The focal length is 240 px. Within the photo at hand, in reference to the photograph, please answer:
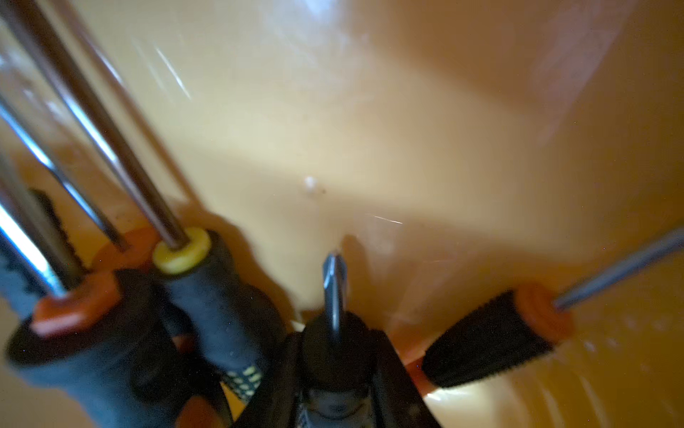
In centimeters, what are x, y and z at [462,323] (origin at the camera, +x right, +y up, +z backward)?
(4.2, -3.5, -8.0)

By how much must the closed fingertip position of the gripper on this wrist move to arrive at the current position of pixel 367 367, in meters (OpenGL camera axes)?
(0.009, 0.004, 0.020)

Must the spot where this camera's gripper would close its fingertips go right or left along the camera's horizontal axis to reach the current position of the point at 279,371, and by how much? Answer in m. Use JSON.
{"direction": "left", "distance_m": 0.018}

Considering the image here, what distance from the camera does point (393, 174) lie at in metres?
0.060

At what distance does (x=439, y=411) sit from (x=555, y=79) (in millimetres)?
126

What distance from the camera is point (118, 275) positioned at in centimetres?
6.4

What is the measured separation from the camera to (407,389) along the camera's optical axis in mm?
66

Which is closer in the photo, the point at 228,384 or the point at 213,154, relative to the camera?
the point at 213,154

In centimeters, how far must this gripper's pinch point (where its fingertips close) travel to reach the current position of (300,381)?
2.1

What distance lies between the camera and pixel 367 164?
60mm

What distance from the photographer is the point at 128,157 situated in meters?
0.058

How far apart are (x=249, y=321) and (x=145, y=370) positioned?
0.028m

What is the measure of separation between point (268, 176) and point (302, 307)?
0.053 meters

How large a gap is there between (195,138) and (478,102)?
2.65 inches

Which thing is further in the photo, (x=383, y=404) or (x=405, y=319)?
(x=405, y=319)

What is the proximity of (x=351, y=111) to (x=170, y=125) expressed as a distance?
0.046 metres

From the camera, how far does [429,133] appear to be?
0.054 metres

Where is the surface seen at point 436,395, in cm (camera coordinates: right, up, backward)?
(4.5, -7.7, -10.7)

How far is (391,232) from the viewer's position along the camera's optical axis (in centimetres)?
7.0

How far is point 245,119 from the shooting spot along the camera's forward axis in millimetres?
58

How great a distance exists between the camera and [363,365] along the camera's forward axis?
76 mm

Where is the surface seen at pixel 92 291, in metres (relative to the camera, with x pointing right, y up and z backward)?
(-0.058, -0.018, -0.057)

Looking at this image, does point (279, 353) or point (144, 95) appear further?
point (279, 353)

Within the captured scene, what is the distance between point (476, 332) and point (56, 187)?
0.418 feet
